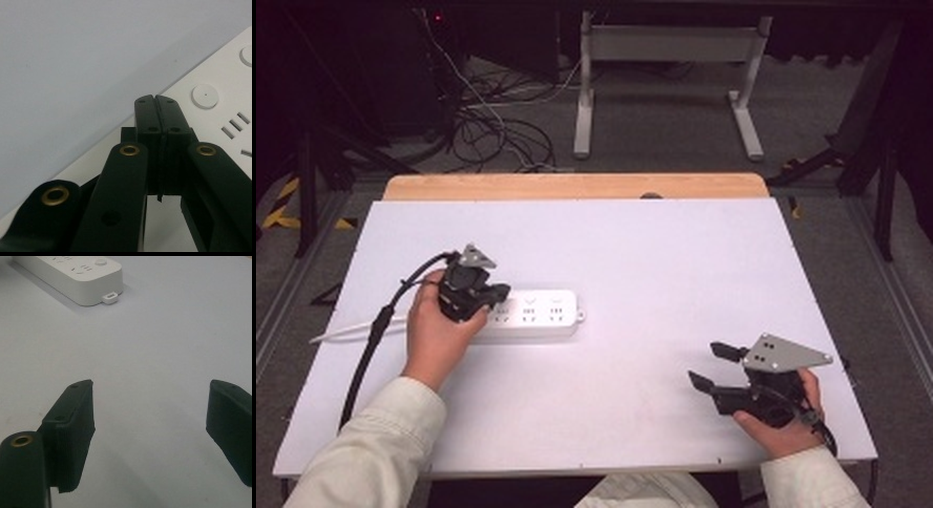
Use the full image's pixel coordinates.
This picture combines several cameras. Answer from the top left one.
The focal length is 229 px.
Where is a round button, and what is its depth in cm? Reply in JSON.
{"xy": [204, 95], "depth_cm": 12.4}
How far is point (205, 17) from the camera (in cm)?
19.1
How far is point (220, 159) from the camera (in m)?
0.073
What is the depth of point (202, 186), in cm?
6.6
